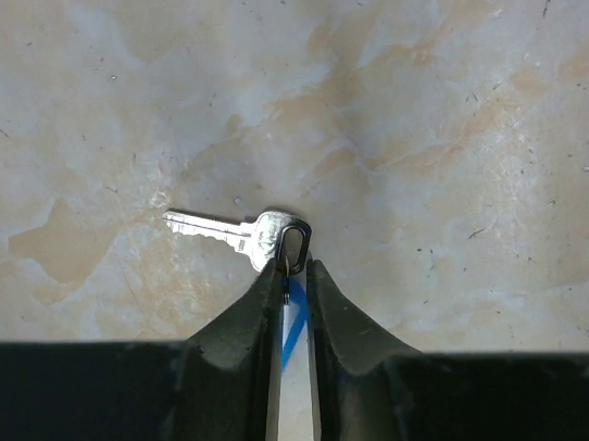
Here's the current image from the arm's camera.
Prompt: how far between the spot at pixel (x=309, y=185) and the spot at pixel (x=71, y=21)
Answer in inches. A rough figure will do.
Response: 4 in

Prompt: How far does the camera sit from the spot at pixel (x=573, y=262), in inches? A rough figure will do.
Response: 6 in

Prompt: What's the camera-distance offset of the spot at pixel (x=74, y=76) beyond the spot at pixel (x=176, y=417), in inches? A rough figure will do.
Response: 4 in

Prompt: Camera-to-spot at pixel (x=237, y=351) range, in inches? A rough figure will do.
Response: 3 in

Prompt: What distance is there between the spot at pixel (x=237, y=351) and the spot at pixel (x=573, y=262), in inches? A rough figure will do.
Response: 5 in

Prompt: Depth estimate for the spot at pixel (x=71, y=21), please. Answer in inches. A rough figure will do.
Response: 5 in

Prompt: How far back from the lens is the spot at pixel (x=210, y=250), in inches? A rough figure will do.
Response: 6 in

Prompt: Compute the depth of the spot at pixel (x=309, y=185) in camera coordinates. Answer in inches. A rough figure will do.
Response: 6 in

